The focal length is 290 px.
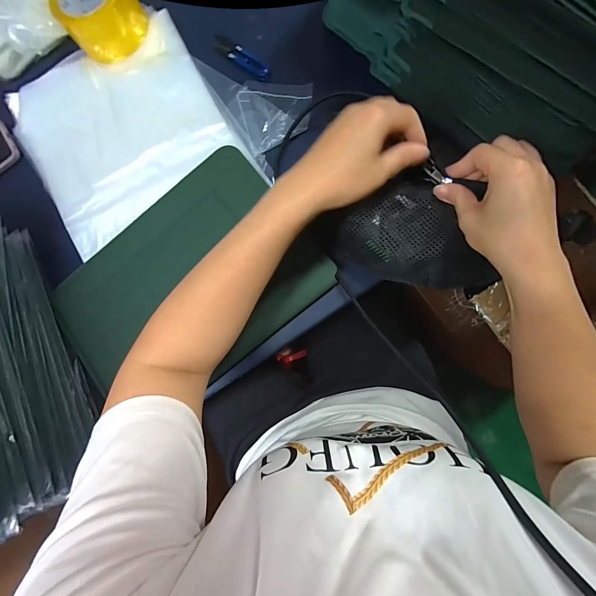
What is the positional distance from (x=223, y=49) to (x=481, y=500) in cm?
60.0

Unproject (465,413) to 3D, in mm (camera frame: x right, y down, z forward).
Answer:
(569, 391, 996)

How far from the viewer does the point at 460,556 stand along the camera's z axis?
0.175 m

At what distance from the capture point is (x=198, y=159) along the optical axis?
1.363 ft

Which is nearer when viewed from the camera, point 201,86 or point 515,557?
point 515,557

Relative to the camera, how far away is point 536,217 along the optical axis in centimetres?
23.0

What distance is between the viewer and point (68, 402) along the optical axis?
0.389 metres

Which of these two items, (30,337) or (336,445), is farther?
(30,337)

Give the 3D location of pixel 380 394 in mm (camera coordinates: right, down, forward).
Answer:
(121, 143, 434)

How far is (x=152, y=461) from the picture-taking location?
7.61 inches

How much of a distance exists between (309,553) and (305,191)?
9.85 inches

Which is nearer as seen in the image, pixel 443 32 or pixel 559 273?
pixel 559 273

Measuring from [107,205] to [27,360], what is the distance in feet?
0.744

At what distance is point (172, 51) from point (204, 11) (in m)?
0.078

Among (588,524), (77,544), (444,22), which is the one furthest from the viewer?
(444,22)

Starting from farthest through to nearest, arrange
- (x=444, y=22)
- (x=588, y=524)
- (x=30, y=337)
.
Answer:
(x=30, y=337) > (x=444, y=22) > (x=588, y=524)

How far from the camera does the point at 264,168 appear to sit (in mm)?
411

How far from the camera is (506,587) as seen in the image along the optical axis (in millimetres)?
156

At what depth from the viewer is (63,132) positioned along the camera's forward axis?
1.465 ft

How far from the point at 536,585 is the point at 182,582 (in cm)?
18.2

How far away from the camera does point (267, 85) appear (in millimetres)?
418

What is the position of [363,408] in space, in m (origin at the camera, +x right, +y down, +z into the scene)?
(0.092, 0.155, 0.412)

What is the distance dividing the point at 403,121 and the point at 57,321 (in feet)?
1.630
